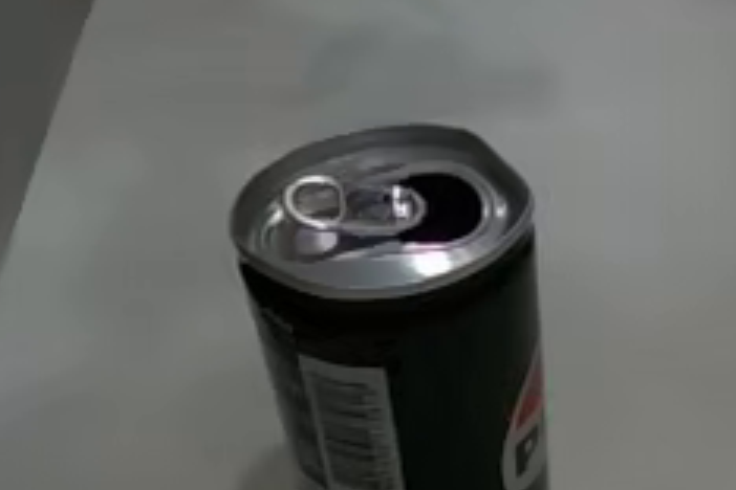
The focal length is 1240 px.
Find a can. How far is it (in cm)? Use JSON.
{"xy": [394, 312], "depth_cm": 19.7}
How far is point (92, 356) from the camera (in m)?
0.345
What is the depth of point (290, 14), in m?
0.495
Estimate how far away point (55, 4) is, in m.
1.032
